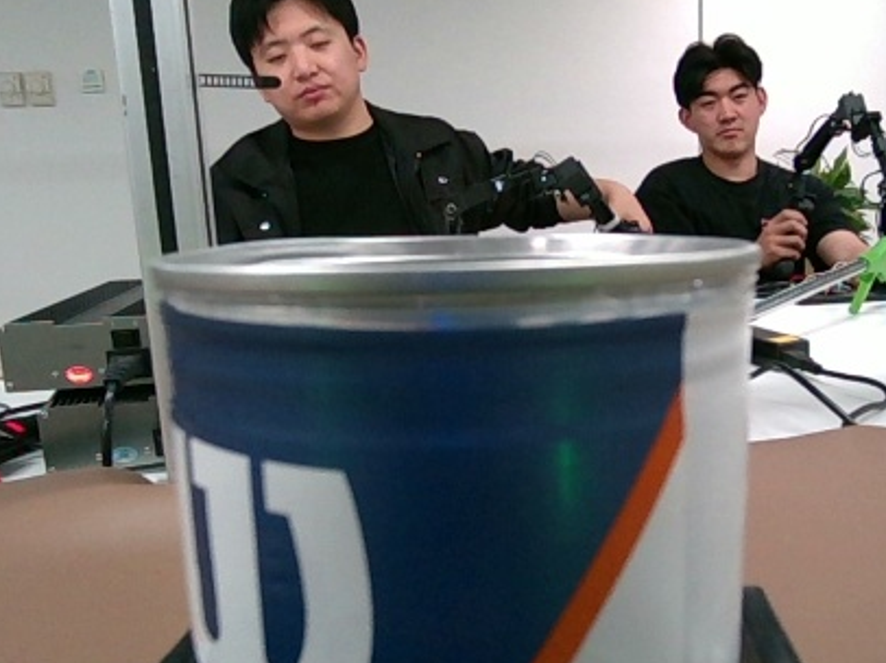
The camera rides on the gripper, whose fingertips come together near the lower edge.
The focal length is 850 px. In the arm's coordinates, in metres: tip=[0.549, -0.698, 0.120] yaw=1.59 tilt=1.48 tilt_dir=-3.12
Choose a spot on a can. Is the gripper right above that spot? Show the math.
Can: pixel (461, 544)
Going straight down, the gripper lands at: (499, 653)
Offset right in the picture ≈ 0.002 m
Offset up in the picture ≈ -0.066 m, ignoring height (the point only appears above the landing spot because of the viewpoint)
Picture right, in the arm's axes = (cos(yaw), sin(yaw)) = (cos(1.59), sin(1.59)) = (-0.019, 1.000)
Picture up, in the arm's axes = (-sin(yaw), cos(yaw)) = (-1.000, -0.019)
Move = offset right × picture right + offset up × picture up = 0.002 × (-0.019, 1.000) + (-0.066) × (-1.000, -0.019) = (0.066, 0.003) m
Target = tip + move = (0.549, -0.698) + (0.066, 0.003) = (0.615, -0.695) m
Length of the move = √(0.066² + 0.003²) = 0.066 m
Lined up (within 0.02 m)? 0.066 ≥ 0.02, so no
